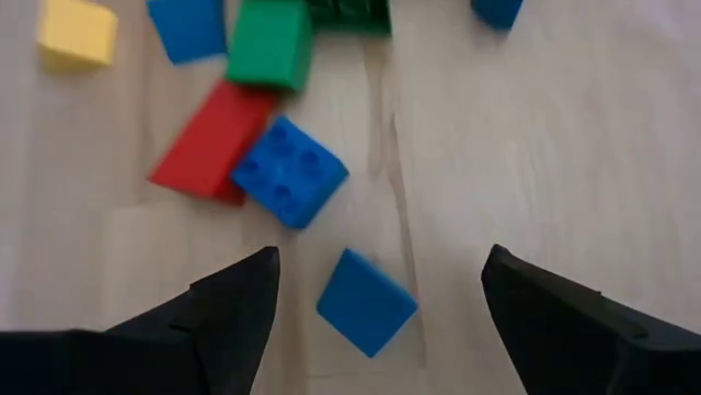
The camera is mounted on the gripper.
1. If the small blue block at x=367, y=302 and the red bar were both pushed leftward across the camera's view, which of the red bar or the small blue block at x=367, y=302 would be in the lead?
(a) the small blue block
(b) the red bar
b
2. From the camera's view, which way should the small blue block at x=367, y=302 not be slid if it is meant to get closer to the red bar sideways: right or left?
(a) right
(b) left
a
3. If you crop this photo from the top edge downward, is the studded blue block at x=287, y=171 the last of the two to be cut away, compared with the small blue block at x=367, y=302?
(a) yes
(b) no
b
